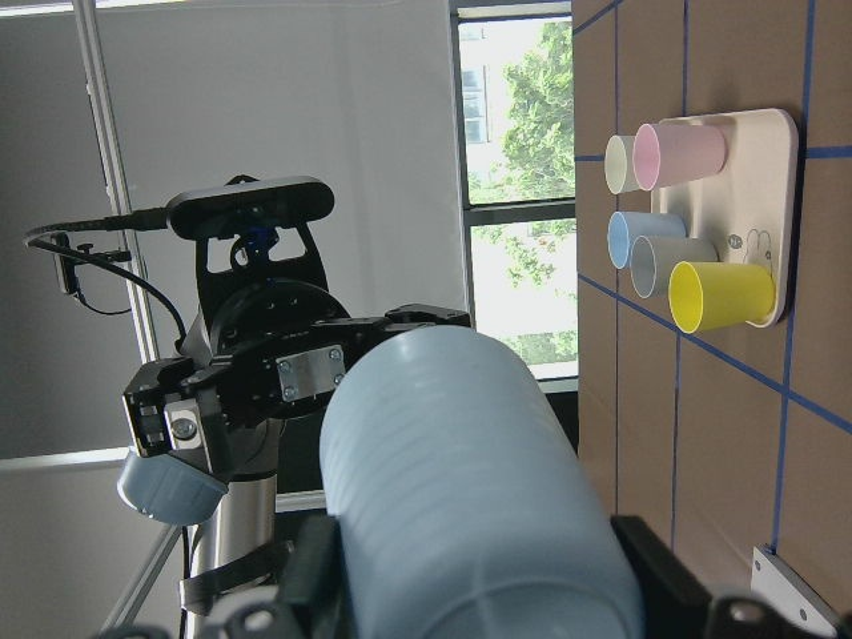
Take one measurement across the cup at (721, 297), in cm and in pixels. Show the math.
True span ≈ 6.6 cm
Edge pixels: (721, 262), (721, 326)
Span in the image = 326 − 262 = 64 px
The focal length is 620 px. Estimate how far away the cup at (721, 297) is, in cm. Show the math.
Depth = focal length × true span ÷ span in the image = 620 × 6.6 ÷ 64 = 63.9 cm
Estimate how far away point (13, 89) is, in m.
1.641
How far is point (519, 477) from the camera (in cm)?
11.9
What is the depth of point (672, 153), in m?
0.685
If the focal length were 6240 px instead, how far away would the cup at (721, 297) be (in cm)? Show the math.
Depth = focal length × true span ÷ span in the image = 6240 × 6.6 ÷ 64 = 643.5 cm
